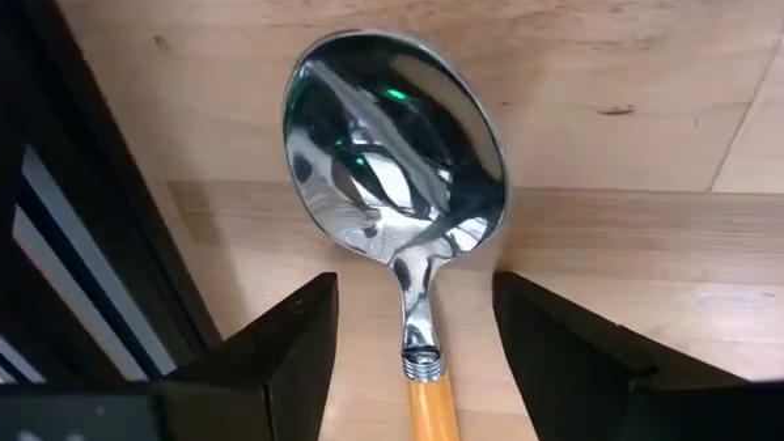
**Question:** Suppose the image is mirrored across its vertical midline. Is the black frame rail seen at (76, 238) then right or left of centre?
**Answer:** right

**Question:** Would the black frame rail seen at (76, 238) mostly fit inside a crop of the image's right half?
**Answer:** no

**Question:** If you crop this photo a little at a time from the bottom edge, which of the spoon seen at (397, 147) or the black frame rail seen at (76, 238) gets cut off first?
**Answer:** the black frame rail

